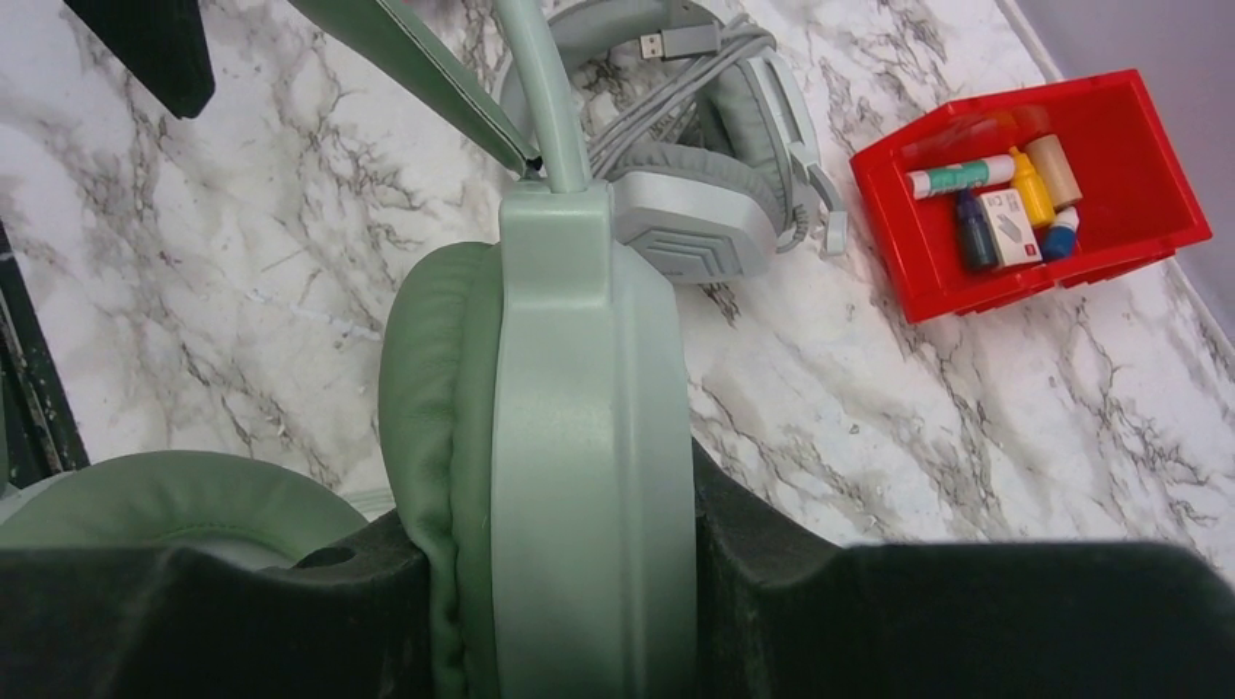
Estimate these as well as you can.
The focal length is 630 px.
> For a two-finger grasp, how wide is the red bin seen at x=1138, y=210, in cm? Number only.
12.4
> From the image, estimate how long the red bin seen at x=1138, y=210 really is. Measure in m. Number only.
0.188
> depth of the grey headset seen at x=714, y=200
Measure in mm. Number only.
324
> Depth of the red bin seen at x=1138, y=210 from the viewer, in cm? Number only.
41.2
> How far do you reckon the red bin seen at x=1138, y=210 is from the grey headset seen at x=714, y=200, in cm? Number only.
30.7
